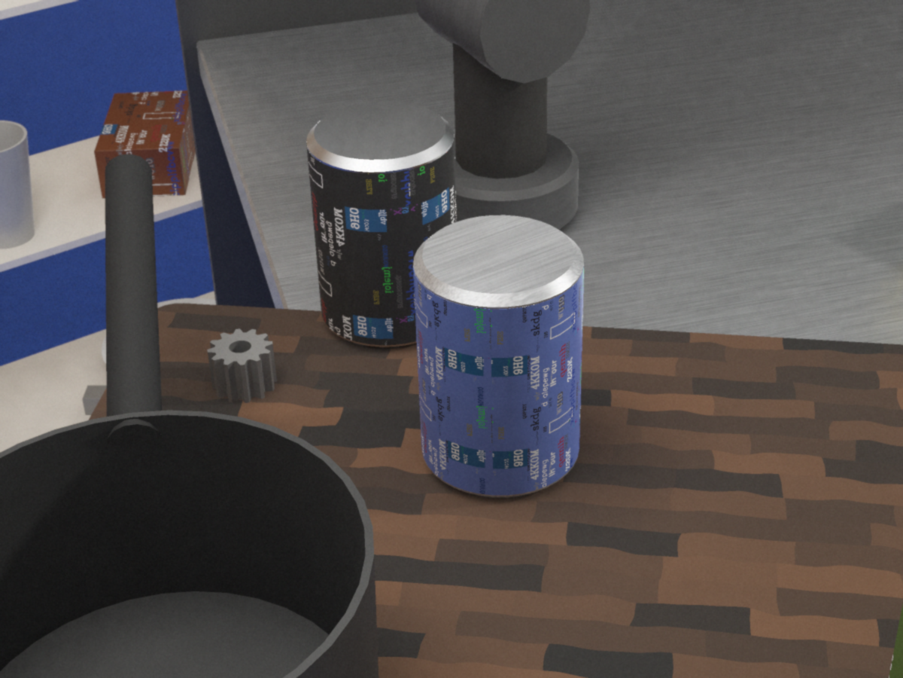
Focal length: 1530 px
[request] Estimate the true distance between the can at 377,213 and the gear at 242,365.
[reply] Best guess: 99 millimeters.
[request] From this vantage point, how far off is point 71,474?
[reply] The depth is 599 millimeters.
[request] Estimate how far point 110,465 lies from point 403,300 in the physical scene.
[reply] roughly 217 millimeters
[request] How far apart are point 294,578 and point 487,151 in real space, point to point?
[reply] I'd say 331 millimeters.
